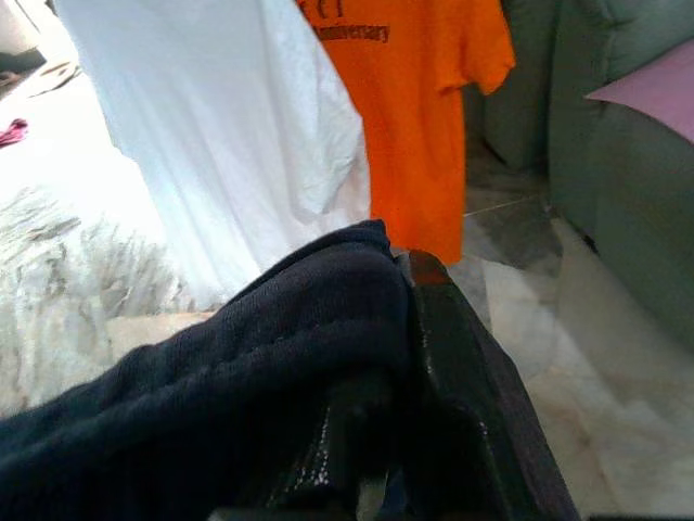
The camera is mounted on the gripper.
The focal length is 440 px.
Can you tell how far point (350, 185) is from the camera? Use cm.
About 64.7 cm
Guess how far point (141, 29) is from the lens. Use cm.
About 58.9 cm
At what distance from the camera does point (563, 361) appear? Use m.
About 0.822 m
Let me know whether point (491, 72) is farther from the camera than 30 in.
No
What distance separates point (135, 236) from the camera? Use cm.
About 131.4 cm
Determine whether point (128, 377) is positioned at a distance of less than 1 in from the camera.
No
